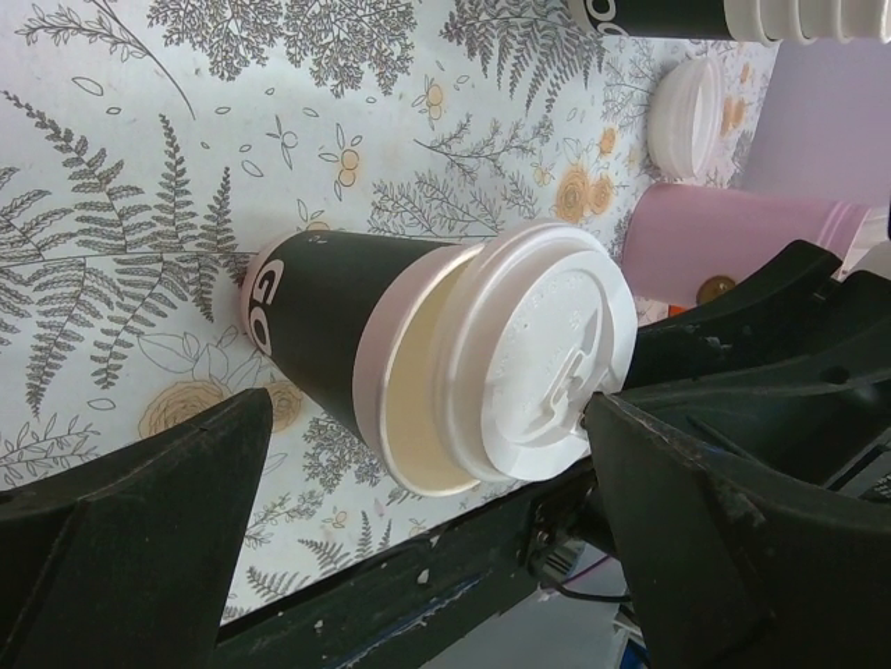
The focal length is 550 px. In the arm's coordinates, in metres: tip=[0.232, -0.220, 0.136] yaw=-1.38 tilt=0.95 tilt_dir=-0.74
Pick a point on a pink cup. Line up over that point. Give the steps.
Pink cup: pixel (694, 237)
Where the gripper would land: (411, 397)
Gap right in the image: about 0.360 m
Gap up in the image: about -0.008 m (measured parallel to the ground, though from here the point appears above the landing spot)
Image right, in the arm's axes = (cos(yaw), sin(yaw)) = (cos(-1.38), sin(-1.38)) = (0.190, -0.982)
Image up, in the arm's axes = (-sin(yaw), cos(yaw)) = (0.982, 0.190)
Move = gap right * image right + gap up * image up = 0.360 * (0.190, -0.982) + (-0.008) * (0.982, 0.190) = (0.061, -0.355) m
Goal = tip + move = (0.232, -0.220) + (0.061, -0.355) = (0.293, -0.575) m
Distance to move = sqrt(0.061^2 + (-0.355)^2) = 0.360 m
Lined up before moving (within 0.02 m)? 0.360 >= 0.02, so no
